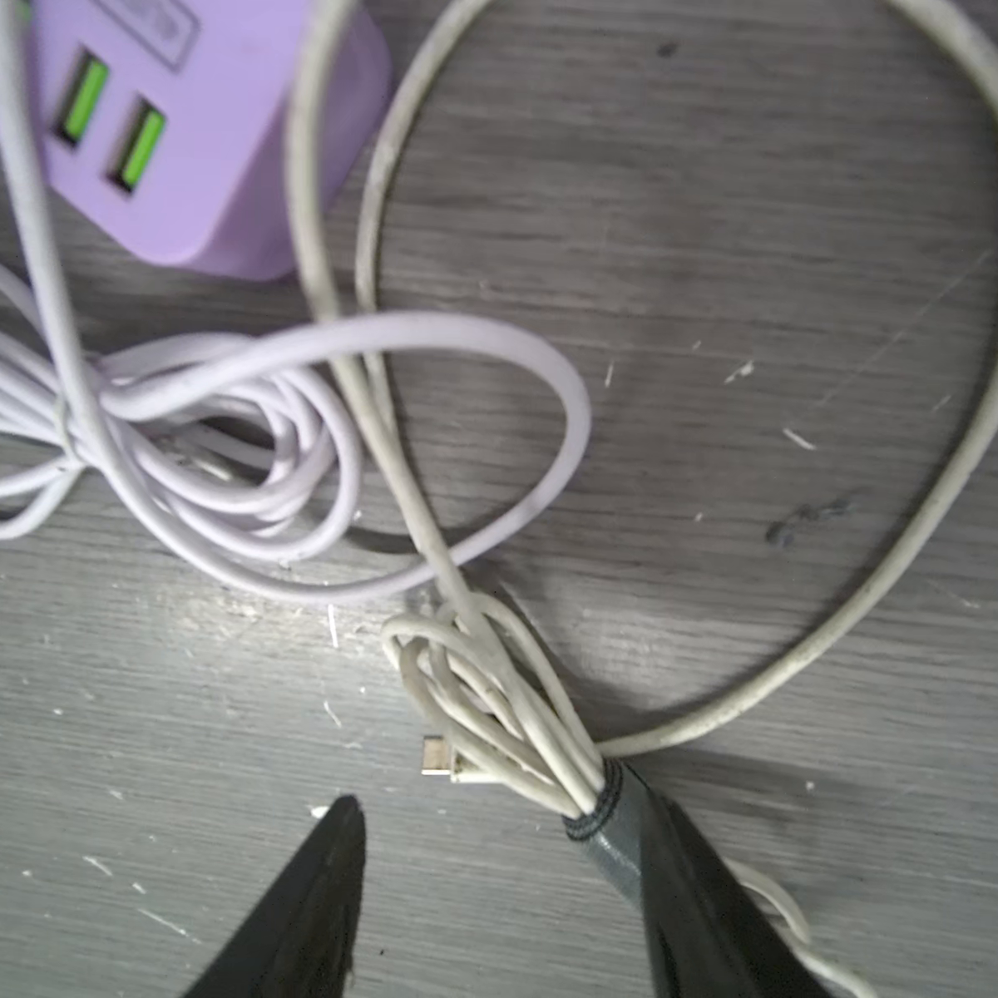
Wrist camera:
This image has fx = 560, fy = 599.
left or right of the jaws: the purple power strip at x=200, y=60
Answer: left
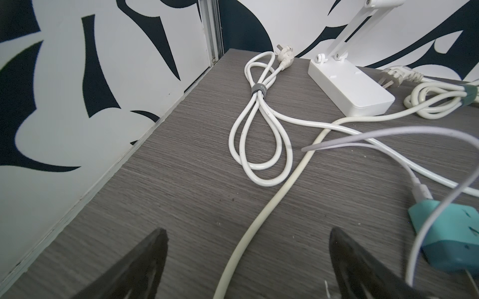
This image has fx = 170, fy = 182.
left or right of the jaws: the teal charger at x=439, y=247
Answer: right
